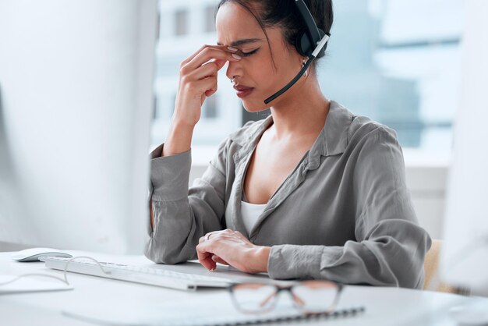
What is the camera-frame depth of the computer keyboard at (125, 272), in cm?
180.7
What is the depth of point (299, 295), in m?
1.522
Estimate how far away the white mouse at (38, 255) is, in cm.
205.9
